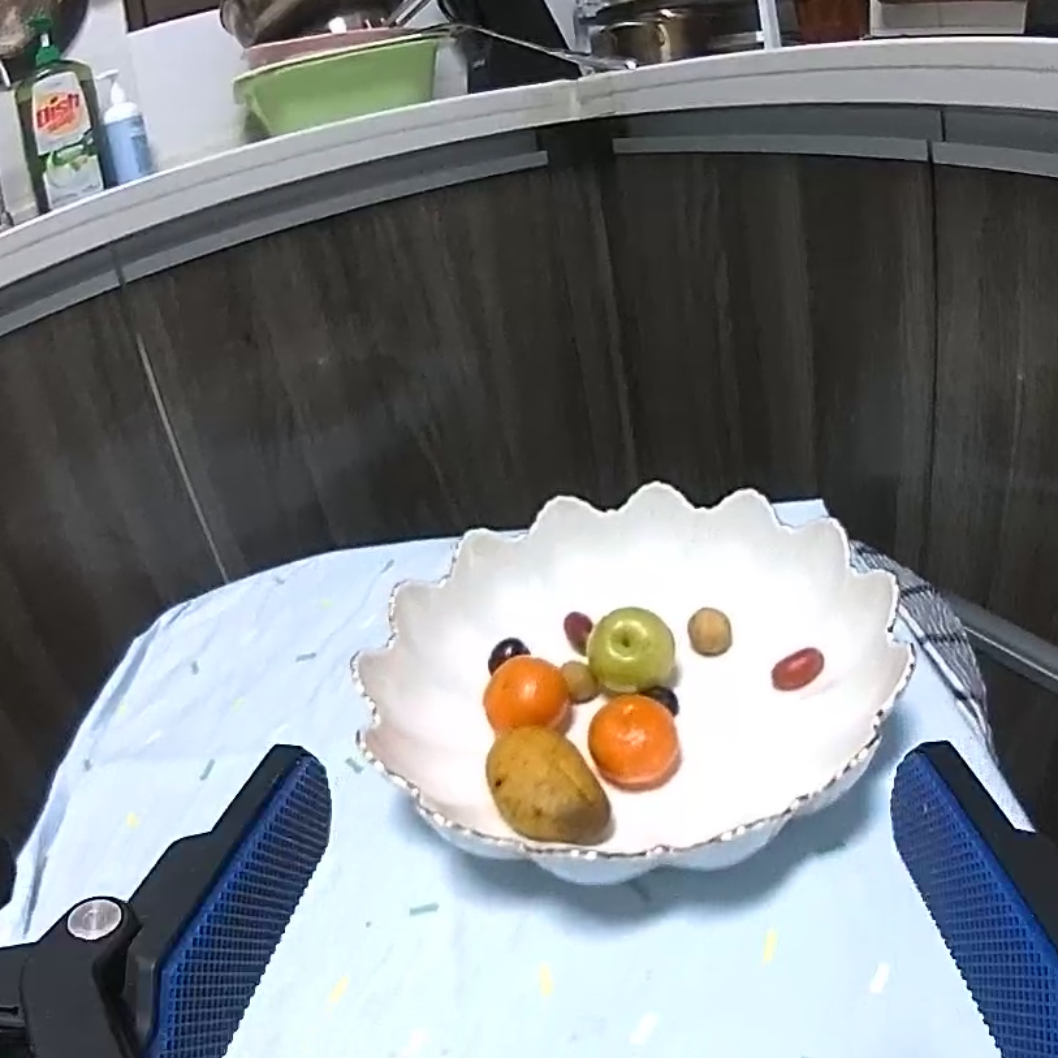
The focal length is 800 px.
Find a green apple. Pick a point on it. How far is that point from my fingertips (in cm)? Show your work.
Where the fingertips would meet: pixel (615, 747), depth ≈ 12.9 cm
Green apple: pixel (630, 652), depth ≈ 42.5 cm
Ahead = object depth - fingertip depth = 42.5 - 12.9 = 29.6 cm
Right of the fingertips ≈ 1.1 cm
Down from the fingertips ≈ 3.1 cm
Total distance = sqrt(ahead^2 + right^2 + down^2) = sqrt(29.6^2 + 1.1^2 + 3.1^2) = 29.8 cm
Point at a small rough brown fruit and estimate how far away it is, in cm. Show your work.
Pixel: (549, 799)
Edge pixels: (501, 814), (589, 765)
Size in pixels = sqrt((589 - 501)^2 + (814 - 765)^2) = 101 px
True size ≈ 4.7 cm
Distance = focal length * true size / size in pixels = 800 * 4.7 / 101 = 37.2 cm
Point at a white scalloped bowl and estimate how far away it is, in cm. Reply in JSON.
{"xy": [767, 758], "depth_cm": 39.2}
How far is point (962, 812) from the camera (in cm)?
9.2
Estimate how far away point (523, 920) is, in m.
0.34
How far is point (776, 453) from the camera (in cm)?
67.9
